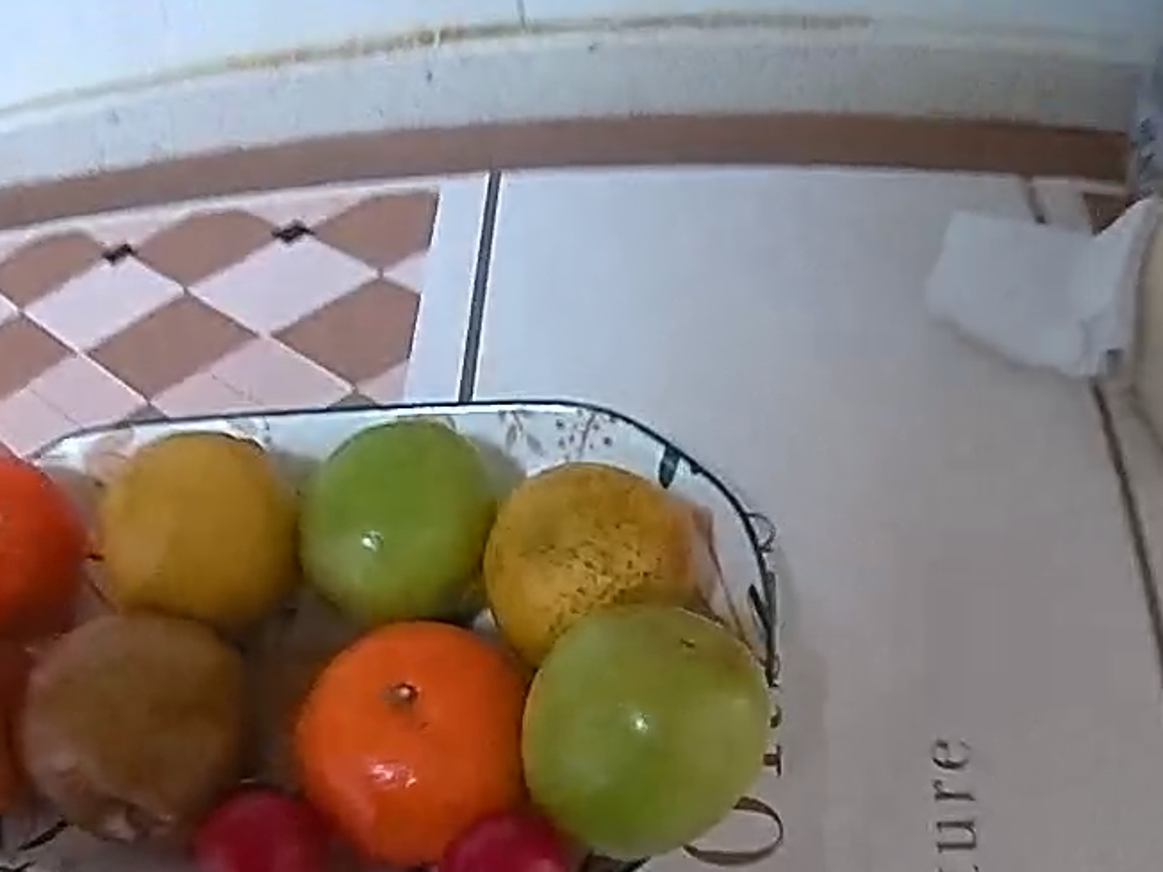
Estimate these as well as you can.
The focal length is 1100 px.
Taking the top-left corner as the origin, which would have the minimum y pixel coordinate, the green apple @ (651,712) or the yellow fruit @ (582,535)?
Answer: the yellow fruit
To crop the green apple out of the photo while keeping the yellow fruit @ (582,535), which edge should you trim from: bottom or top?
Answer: bottom
